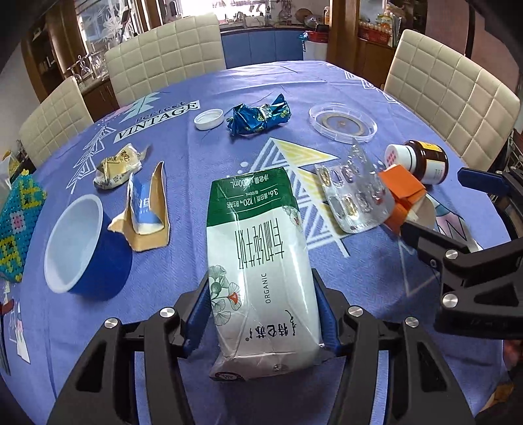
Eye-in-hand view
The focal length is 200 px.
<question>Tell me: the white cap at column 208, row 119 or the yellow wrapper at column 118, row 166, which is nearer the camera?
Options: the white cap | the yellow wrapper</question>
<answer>the yellow wrapper</answer>
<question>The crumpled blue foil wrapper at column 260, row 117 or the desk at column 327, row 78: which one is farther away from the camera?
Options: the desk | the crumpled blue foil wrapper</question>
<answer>the desk</answer>
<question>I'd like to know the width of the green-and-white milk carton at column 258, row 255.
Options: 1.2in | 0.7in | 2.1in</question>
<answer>2.1in</answer>
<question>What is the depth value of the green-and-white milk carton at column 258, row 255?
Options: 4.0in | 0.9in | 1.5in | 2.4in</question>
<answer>4.0in</answer>
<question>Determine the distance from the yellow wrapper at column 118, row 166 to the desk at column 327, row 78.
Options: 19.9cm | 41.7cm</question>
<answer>41.7cm</answer>
